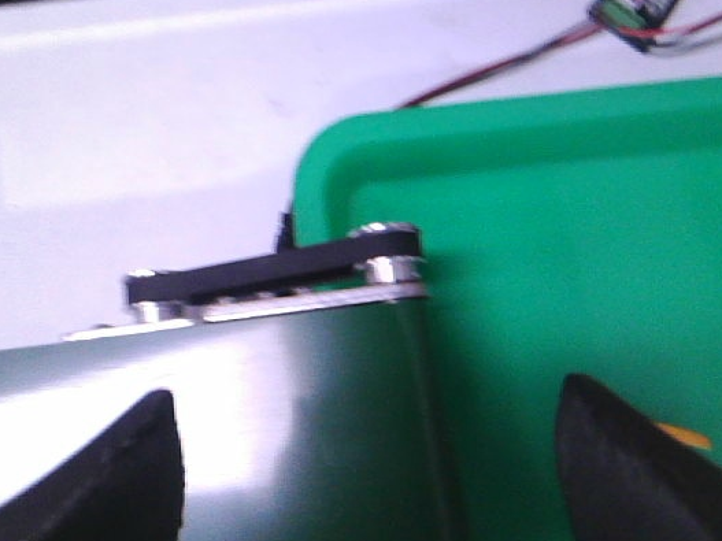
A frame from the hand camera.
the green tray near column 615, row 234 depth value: 306 mm
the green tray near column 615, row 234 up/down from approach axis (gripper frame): down by 30 mm
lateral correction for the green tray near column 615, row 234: right
